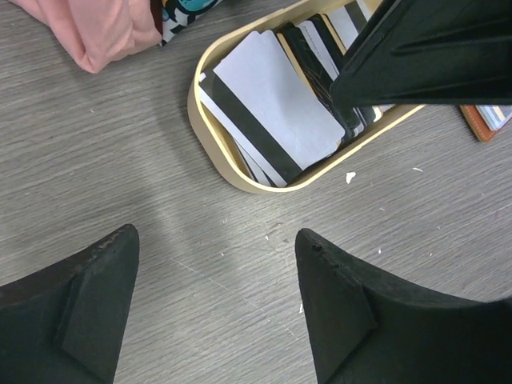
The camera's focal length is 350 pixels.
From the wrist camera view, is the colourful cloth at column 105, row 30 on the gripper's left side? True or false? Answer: true
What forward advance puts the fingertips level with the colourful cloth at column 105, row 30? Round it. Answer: Around 6cm forward.
